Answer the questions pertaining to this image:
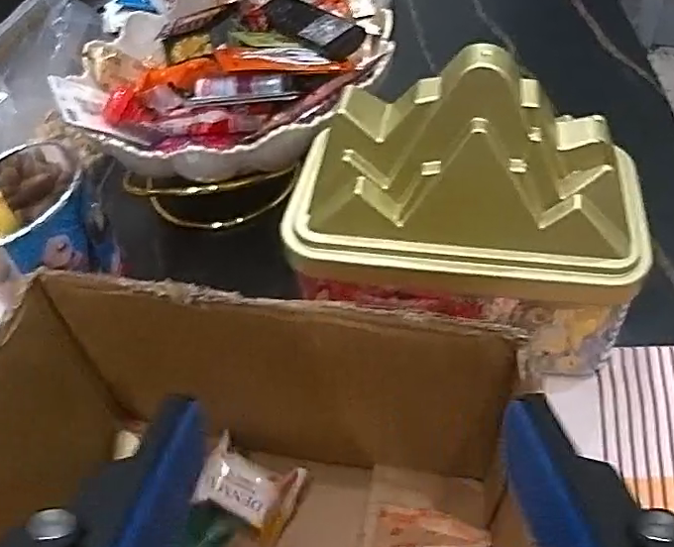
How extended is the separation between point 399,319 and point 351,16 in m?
0.336

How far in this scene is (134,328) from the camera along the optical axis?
0.284 meters

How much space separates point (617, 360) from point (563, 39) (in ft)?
1.497

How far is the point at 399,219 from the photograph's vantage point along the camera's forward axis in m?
0.320

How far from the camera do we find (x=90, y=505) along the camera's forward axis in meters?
0.088

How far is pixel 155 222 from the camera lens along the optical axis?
0.512 meters

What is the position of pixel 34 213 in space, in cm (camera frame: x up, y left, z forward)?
(4.0, 21.3, 39.0)

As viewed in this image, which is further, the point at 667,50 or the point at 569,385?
the point at 667,50

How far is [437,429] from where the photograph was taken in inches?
11.39

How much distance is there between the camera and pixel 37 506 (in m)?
0.273

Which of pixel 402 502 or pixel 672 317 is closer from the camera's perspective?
pixel 402 502

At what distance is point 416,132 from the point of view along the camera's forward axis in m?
0.307

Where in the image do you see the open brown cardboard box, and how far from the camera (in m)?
[238, 420], 0.329 m

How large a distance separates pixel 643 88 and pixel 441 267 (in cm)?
43.8

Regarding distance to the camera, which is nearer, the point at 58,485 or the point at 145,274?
the point at 58,485

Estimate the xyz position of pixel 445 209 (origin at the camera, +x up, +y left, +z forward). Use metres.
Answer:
(0.033, -0.056, 0.310)

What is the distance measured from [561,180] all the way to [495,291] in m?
0.069

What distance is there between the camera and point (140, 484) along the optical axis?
9.4 centimetres
